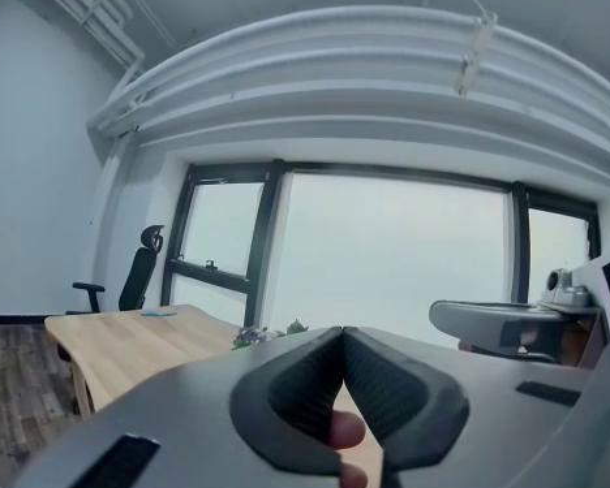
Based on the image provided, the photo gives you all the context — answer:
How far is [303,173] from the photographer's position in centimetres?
137.3

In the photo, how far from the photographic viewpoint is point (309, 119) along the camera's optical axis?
3.408 feet

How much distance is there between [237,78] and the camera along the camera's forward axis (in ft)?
2.84

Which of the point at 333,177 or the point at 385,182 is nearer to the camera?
the point at 385,182

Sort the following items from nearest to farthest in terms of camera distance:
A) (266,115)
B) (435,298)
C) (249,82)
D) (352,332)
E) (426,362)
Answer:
(426,362), (352,332), (249,82), (435,298), (266,115)

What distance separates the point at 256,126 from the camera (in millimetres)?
1152

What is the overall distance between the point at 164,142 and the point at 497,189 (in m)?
2.65

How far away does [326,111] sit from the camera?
1.00 meters

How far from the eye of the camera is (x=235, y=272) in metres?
1.44

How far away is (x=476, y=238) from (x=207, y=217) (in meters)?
1.98

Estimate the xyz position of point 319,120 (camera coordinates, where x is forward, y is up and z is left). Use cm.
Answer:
(101.5, 71.4, -6.8)

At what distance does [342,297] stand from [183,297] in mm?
1331

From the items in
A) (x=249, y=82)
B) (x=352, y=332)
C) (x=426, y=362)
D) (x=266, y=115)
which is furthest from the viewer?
(x=266, y=115)

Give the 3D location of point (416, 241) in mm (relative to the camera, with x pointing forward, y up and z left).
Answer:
(1068, 11, -670)

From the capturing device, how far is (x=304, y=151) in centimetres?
117.9

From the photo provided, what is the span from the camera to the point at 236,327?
94.6 centimetres

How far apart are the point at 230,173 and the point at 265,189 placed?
16.30 inches

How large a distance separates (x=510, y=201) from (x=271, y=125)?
5.426 ft

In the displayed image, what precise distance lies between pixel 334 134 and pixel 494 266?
126.0 centimetres

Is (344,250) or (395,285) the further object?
(344,250)

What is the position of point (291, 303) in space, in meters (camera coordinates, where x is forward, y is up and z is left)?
(1.285, -0.395, 0.095)

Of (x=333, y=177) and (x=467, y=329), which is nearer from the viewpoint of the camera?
(x=467, y=329)

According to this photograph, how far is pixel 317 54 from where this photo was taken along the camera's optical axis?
674 millimetres
